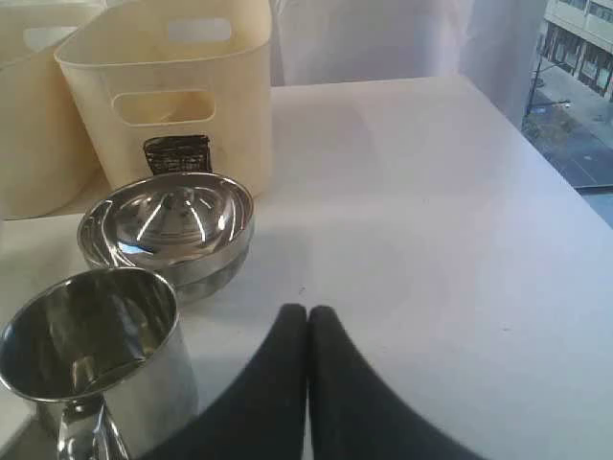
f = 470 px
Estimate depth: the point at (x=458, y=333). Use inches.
12.0

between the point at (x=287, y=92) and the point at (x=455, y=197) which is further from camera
point at (x=287, y=92)

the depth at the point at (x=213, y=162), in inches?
16.5

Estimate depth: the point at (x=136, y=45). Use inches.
20.3

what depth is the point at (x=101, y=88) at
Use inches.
15.1

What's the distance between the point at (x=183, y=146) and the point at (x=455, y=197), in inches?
9.7

